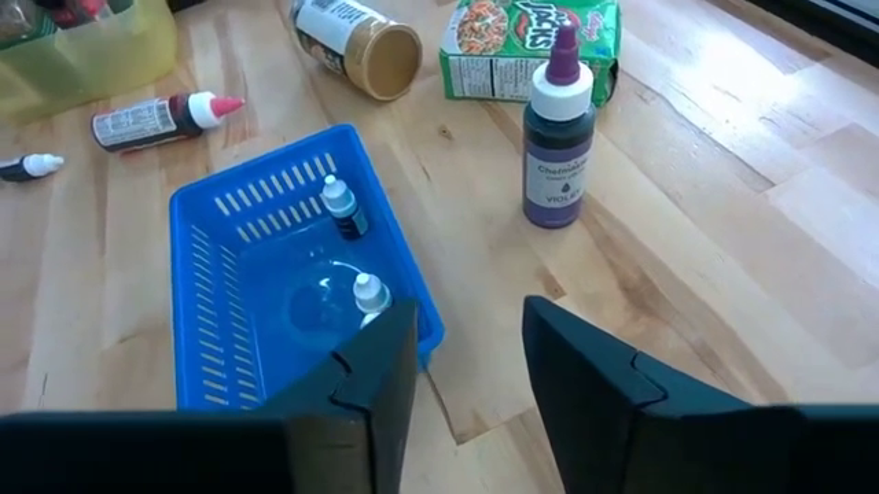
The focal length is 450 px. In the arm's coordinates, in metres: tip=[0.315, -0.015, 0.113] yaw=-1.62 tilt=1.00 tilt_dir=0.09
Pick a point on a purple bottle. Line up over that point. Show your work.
Purple bottle: at (558, 137)
Where the gripper would land: (515, 435)
Error right in the image ≈ 0.036 m
Error up in the image ≈ 0.115 m
Image right, in the arm's axes = (cos(yaw), sin(yaw)) = (cos(-1.62), sin(-1.62)) = (-0.049, -0.999)
Image up, in the arm's axes = (-sin(yaw), cos(yaw)) = (0.999, -0.049)
Move = error right × image right + error up × image up = 0.036 × (-0.049, -0.999) + 0.115 × (0.999, -0.049) = (0.113, -0.042) m
Goal = tip + move = (0.315, -0.015) + (0.113, -0.042) = (0.428, -0.057) m
Distance to move = √(0.113² + (-0.042)²) = 0.121 m
Lined up before moving (within 0.02 m)? 0.121 ≥ 0.02, so no
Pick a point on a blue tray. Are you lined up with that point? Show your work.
Blue tray: at (235, 316)
Where the gripper would land: (515, 435)
Error right in the image ≈ -0.148 m
Error up in the image ≈ 0.064 m
Image right, in the arm's axes = (cos(yaw), sin(yaw)) = (cos(-1.62), sin(-1.62)) = (-0.049, -0.999)
Image up, in the arm's axes = (-sin(yaw), cos(yaw)) = (0.999, -0.049)
Move = error right × image right + error up × image up = -0.148 × (-0.049, -0.999) + 0.064 × (0.999, -0.049) = (0.071, 0.145) m
Goal = tip + move = (0.315, -0.015) + (0.071, 0.145) = (0.386, 0.130) m
Distance to move = √(0.071² + 0.145²) = 0.161 m
Lined up (within 0.02 m)? 0.161 ≥ 0.02, so no
